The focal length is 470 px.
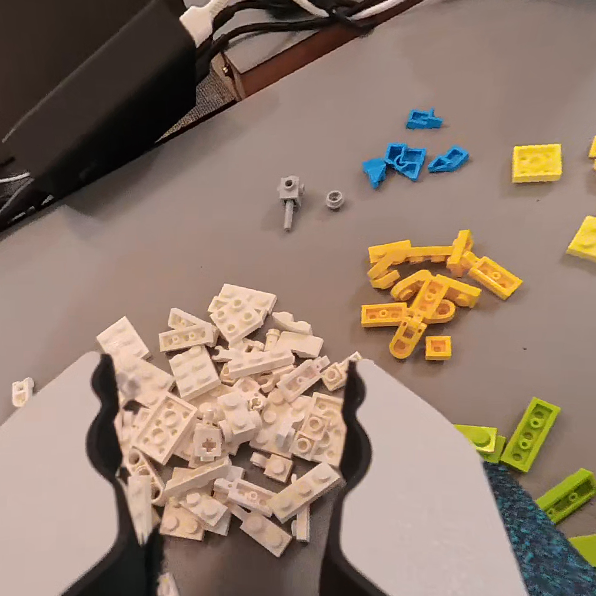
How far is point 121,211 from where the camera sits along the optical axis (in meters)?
0.247

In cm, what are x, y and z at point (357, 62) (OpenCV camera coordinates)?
(2.7, -11.5, 27.9)

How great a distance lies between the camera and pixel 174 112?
10.79 inches

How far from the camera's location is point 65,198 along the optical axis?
259 mm

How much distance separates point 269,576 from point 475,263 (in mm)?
133

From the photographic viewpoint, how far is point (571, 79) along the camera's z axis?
245 mm

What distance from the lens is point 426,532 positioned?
0.073 metres

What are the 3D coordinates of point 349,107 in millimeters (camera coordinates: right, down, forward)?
(22, -89, 261)

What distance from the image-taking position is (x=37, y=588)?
5.5 centimetres

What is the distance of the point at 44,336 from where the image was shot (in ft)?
0.685

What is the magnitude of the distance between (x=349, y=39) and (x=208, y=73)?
0.081m

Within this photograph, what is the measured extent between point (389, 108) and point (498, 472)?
0.204m

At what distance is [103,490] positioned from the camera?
0.239 feet

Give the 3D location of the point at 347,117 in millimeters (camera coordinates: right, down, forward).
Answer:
(21, -83, 257)

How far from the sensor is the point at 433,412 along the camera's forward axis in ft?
0.346
